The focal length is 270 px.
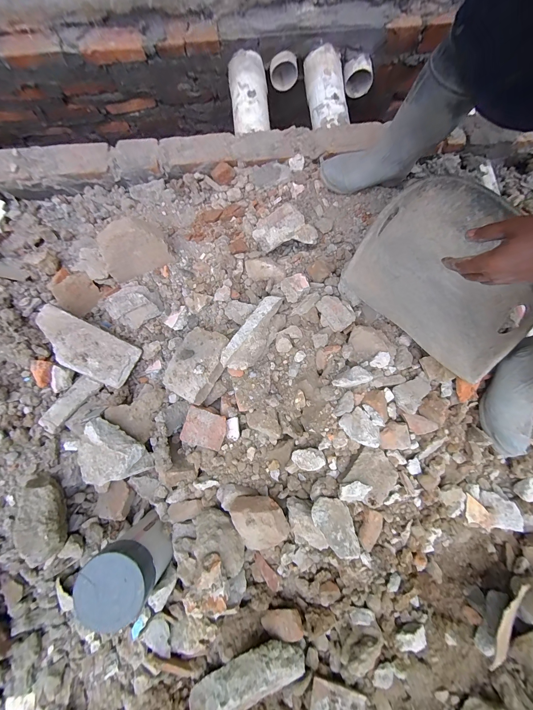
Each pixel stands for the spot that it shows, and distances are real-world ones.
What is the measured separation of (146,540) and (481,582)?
27.83 inches

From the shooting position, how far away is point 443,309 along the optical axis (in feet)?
2.19

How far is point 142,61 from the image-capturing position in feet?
2.88

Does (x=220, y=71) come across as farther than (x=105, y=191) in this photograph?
Yes

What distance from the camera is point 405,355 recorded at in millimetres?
635

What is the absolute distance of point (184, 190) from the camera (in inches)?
30.41

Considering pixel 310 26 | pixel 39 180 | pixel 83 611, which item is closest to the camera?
pixel 83 611

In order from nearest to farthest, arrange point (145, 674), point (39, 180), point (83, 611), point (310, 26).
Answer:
point (83, 611) < point (145, 674) < point (39, 180) < point (310, 26)

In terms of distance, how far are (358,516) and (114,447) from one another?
486mm

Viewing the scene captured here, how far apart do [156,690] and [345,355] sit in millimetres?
751

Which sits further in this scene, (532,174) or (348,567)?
(532,174)

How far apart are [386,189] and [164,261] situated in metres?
0.64

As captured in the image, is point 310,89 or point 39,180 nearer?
point 39,180

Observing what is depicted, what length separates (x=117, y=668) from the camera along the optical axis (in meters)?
0.52

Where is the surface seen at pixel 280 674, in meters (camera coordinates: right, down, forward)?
(0.022, 0.511, 0.439)

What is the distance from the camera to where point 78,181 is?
0.79 m

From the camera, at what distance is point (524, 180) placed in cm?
79.3

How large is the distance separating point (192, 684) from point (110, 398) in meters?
0.60

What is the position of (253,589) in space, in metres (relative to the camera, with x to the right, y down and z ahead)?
(-0.026, 0.467, 0.548)

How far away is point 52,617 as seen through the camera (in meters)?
0.58

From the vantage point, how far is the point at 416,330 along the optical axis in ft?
1.96

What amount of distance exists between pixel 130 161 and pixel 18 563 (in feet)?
3.24

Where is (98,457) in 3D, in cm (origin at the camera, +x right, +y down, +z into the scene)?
(-32.3, 19.8, 53.0)
